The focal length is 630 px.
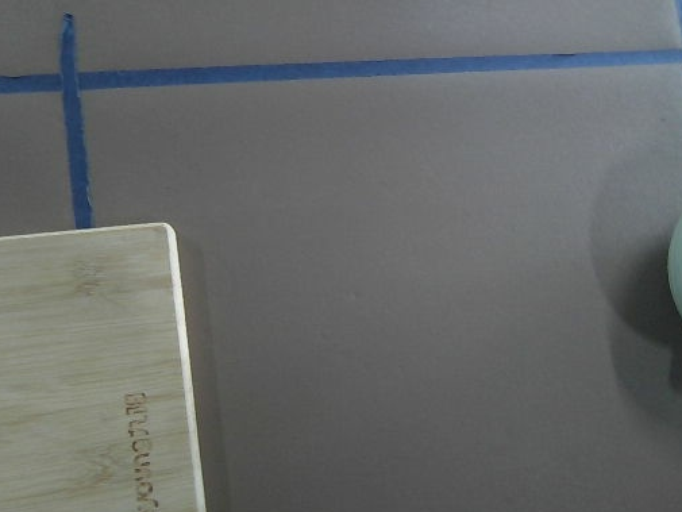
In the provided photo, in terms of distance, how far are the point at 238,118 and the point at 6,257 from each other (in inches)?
5.53

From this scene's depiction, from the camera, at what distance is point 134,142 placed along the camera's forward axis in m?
0.353

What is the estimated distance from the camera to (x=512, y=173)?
39.0 cm

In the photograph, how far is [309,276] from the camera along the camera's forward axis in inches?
14.23

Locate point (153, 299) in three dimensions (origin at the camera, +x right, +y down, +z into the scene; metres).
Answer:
(-0.097, 0.022, 0.331)

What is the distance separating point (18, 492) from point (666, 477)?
1.205 feet

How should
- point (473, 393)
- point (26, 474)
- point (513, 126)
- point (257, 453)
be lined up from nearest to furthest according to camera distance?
point (26, 474) < point (257, 453) < point (473, 393) < point (513, 126)

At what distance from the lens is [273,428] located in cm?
34.8

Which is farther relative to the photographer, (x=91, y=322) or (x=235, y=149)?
(x=235, y=149)

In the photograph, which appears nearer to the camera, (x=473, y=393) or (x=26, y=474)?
(x=26, y=474)

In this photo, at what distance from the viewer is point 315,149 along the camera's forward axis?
370mm

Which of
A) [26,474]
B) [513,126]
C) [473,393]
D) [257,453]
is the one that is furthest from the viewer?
[513,126]

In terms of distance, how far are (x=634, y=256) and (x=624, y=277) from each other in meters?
0.016

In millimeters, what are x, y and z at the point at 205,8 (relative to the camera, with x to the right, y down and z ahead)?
(-78, -143, 369)

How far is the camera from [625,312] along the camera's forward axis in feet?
1.288

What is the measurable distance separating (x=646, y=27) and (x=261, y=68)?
0.870ft

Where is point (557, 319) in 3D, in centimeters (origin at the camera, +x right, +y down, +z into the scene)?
(13.4, 4.0, 38.4)

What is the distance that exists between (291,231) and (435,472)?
0.162m

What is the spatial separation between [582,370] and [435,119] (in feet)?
0.594

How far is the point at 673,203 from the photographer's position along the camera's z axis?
1.338ft

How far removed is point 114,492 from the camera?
0.317 meters

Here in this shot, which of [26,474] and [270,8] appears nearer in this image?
[26,474]

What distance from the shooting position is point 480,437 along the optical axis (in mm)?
368
